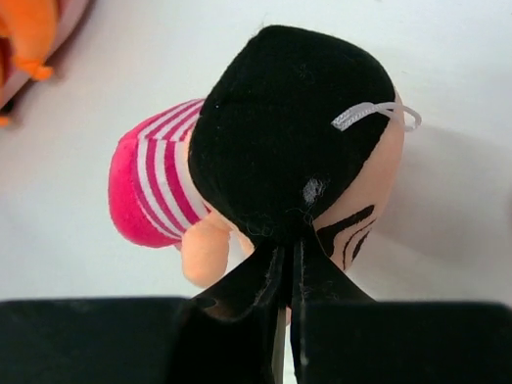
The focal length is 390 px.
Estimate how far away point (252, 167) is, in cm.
12.1
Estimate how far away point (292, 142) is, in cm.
12.2
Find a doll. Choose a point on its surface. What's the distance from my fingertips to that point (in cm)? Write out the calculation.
Where the fingertips would meet: pixel (293, 229), depth ≈ 14.9 cm
Doll: pixel (291, 147), depth ≈ 12.2 cm
Ahead = object depth − fingertip depth = 12.2 − 14.9 = -2.7 cm
Right of the fingertips ≈ 0.0 cm
Down from the fingertips ≈ -2.9 cm
Total distance = √(ahead² + right² + down²) = √((-2.7)² + 0.0² + (-2.9)²) = 4.0 cm
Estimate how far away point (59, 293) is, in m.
0.366
